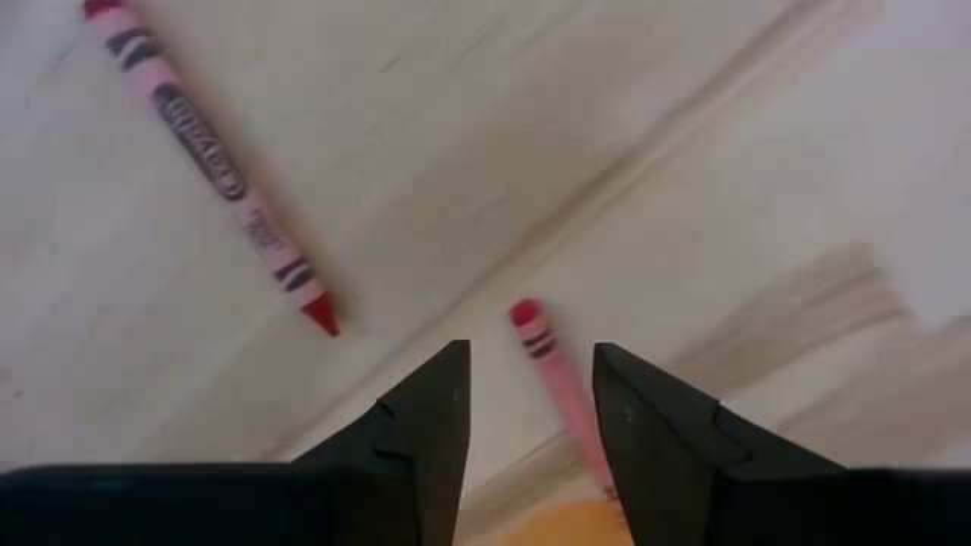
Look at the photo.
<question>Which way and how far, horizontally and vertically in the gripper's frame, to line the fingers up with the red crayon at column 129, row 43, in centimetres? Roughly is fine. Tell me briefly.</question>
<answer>Move 9 centimetres to the left and 7 centimetres up.</answer>
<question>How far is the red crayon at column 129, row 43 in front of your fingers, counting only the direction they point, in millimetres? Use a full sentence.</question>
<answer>Along the gripper's pointing direction, the red crayon at column 129, row 43 lies ahead of the fingertips by 22 millimetres.</answer>
